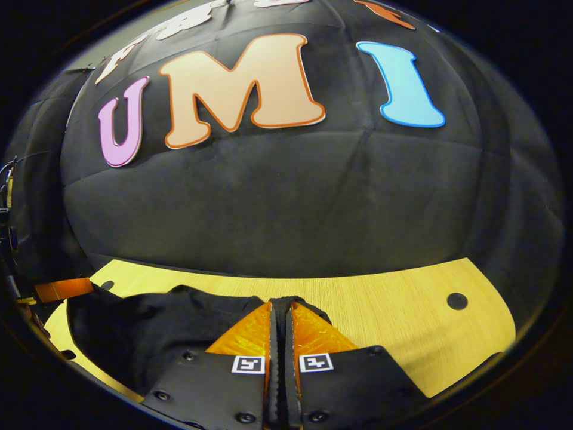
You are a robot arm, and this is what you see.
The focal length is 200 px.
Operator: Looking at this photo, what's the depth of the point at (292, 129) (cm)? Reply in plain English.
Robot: In this image, the depth of the point at (292, 129) is roughly 34.5 centimetres.
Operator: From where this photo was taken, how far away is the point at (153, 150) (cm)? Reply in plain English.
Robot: Measured from the camera, the point at (153, 150) is 38.6 centimetres away.
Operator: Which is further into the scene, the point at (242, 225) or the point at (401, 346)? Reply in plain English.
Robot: Between the point at (242, 225) and the point at (401, 346), the object deeper in the scene is the point at (242, 225).
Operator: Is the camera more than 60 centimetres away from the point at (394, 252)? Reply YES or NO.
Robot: NO
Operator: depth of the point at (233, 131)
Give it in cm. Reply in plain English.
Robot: The estimated depth of the point at (233, 131) from the camera is 35.7 centimetres.
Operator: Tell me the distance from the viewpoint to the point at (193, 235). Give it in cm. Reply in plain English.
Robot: The z-distance from the camera to the point at (193, 235) is 45.6 centimetres.
